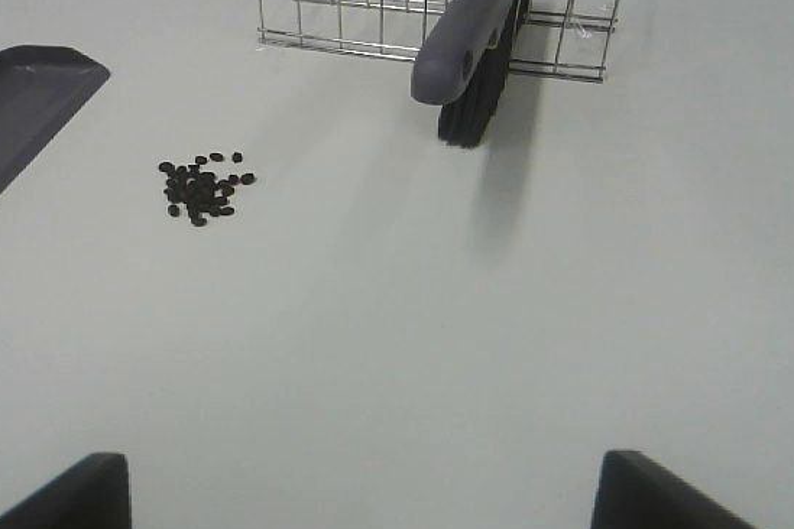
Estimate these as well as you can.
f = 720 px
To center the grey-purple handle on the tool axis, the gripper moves 7 cm right and 8 cm up.
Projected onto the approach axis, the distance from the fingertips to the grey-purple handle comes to 32 cm.
